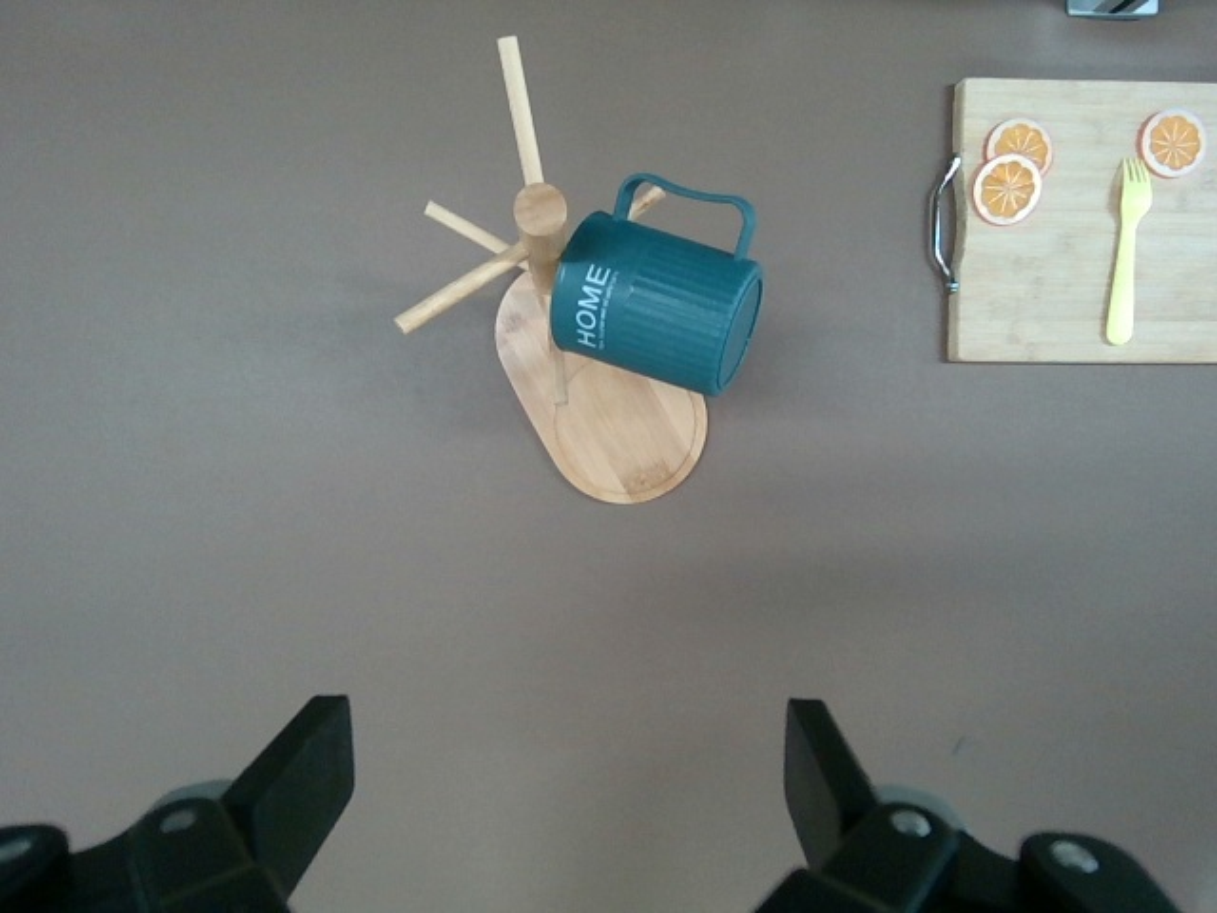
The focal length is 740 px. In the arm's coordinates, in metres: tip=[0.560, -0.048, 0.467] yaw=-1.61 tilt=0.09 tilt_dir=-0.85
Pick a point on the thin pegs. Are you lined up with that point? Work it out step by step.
Thin pegs: pixel (518, 111)
Spot straight below the gripper: (568, 522)
Gap right in the image ≈ -0.019 m
Gap up in the image ≈ 0.230 m
Image right, in the arm's axes = (cos(yaw), sin(yaw)) = (cos(-1.61), sin(-1.61)) = (-0.039, -0.999)
Image up, in the arm's axes = (-sin(yaw), cos(yaw)) = (0.999, -0.039)
Move = gap right × image right + gap up × image up = -0.019 × (-0.039, -0.999) + 0.230 × (0.999, -0.039) = (0.231, 0.010) m
Target = tip + move = (0.560, -0.048) + (0.231, 0.010) = (0.791, -0.038) m
Distance to move = √(0.231² + 0.010²) = 0.231 m
Lined up (within 0.02 m)? 0.231 ≥ 0.02, so no
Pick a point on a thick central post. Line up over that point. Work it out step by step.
Thick central post: pixel (542, 210)
Spot straight below the gripper: (568, 522)
Gap right in the image ≈ -0.008 m
Gap up in the image ≈ 0.175 m
Image right, in the arm's axes = (cos(yaw), sin(yaw)) = (cos(-1.61), sin(-1.61)) = (-0.039, -0.999)
Image up, in the arm's axes = (-sin(yaw), cos(yaw)) = (0.999, -0.039)
Move = gap right × image right + gap up × image up = -0.008 × (-0.039, -0.999) + 0.175 × (0.999, -0.039) = (0.175, 0.001) m
Target = tip + move = (0.560, -0.048) + (0.175, 0.001) = (0.735, -0.047) m
Distance to move = √(0.175² + 0.001²) = 0.175 m
Lined up before moving (within 0.02 m)? 0.175 ≥ 0.02, so no
